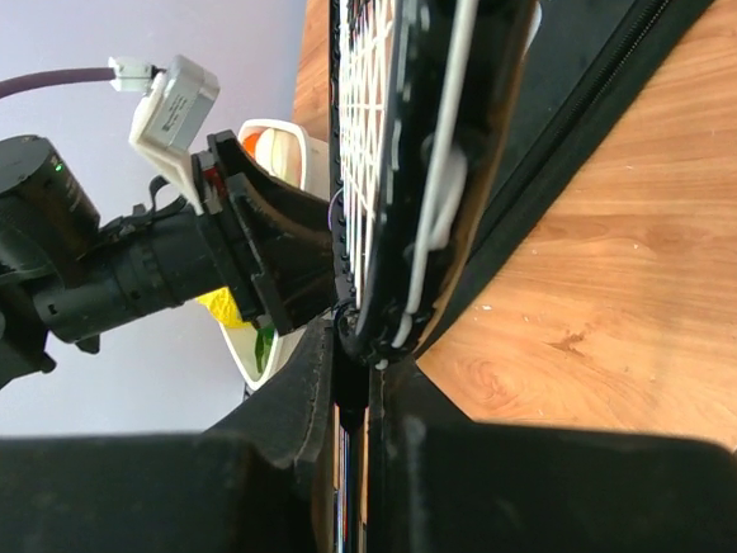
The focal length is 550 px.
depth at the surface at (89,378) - 31.2 inches
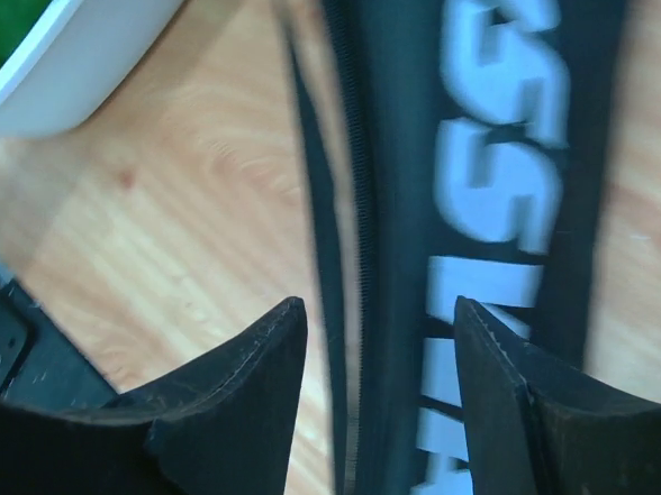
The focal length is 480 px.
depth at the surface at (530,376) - 3.2 inches
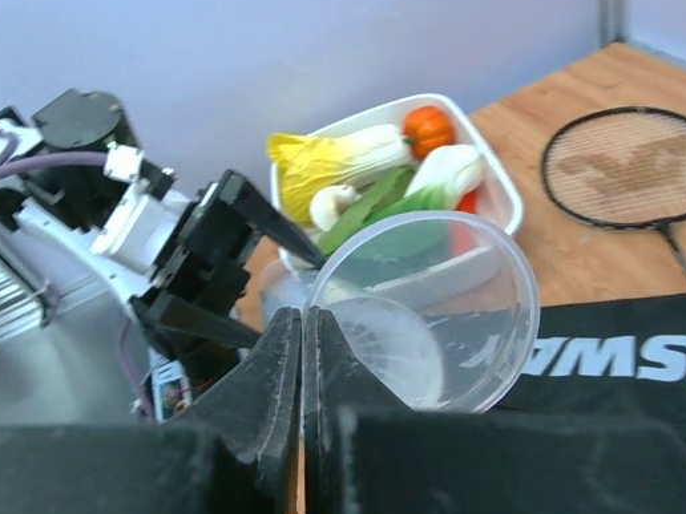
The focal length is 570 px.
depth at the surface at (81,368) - 30.2 inches
